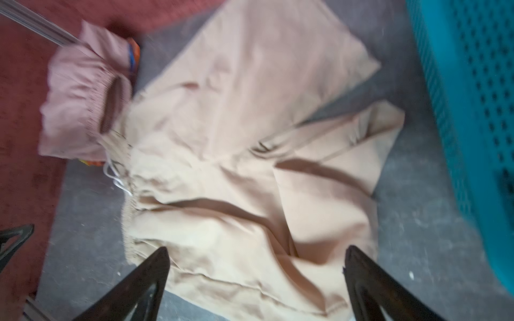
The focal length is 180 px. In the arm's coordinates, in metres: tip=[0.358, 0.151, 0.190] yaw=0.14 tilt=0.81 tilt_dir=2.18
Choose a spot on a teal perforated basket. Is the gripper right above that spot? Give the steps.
Teal perforated basket: at (463, 30)
Where the gripper would land: (302, 225)
Gap right in the picture ~ 0.145 m
Gap up in the picture ~ 0.149 m
Picture right, in the arm's axes = (cos(yaw), sin(yaw)) = (cos(0.14), sin(0.14)) = (0.990, 0.140)
Picture up, in the arm's axes = (-sin(yaw), cos(yaw)) = (-0.140, 0.990)
Move = gap right * picture right + gap up * picture up = 0.145 * (0.990, 0.140) + 0.149 * (-0.140, 0.990) = (0.123, 0.168) m
Goal = tip + move = (0.358, 0.151) + (0.123, 0.168) = (0.481, 0.319) m
Distance to move = sqrt(0.123**2 + 0.168**2) = 0.208 m
Lined up (within 0.02 m)? 0.208 >= 0.02, so no
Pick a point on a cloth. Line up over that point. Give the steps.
Cloth: at (250, 188)
Where the gripper would land: (302, 225)
Gap right in the picture ~ -0.077 m
Gap up in the picture ~ 0.045 m
Picture right, in the arm's axes = (cos(yaw), sin(yaw)) = (cos(0.14), sin(0.14)) = (0.990, 0.140)
Picture up, in the arm's axes = (-sin(yaw), cos(yaw)) = (-0.140, 0.990)
Move = gap right * picture right + gap up * picture up = -0.077 * (0.990, 0.140) + 0.045 * (-0.140, 0.990) = (-0.083, 0.034) m
Goal = tip + move = (0.358, 0.151) + (-0.083, 0.034) = (0.275, 0.185) m
Distance to move = sqrt((-0.083)**2 + 0.034**2) = 0.090 m
Lined up before moving (within 0.02 m)? 0.090 >= 0.02, so no
